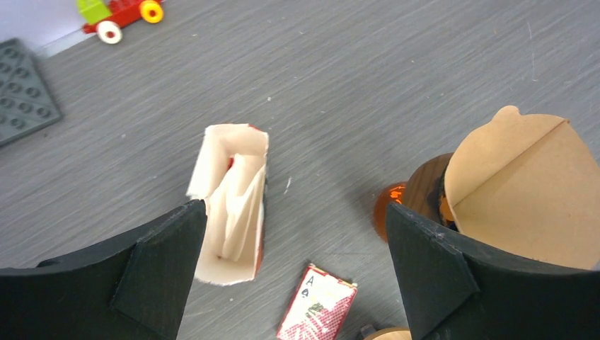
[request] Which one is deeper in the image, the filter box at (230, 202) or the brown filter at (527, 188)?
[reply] The filter box.
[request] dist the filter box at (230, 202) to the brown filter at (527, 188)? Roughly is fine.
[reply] 24 centimeters.
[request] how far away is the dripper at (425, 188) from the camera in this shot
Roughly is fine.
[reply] 27 centimeters.
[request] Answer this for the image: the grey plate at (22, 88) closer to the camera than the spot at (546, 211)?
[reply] No.
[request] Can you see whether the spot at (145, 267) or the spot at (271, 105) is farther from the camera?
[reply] The spot at (271, 105).
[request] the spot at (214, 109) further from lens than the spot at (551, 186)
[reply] Yes.
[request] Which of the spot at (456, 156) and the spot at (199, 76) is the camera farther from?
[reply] The spot at (199, 76).
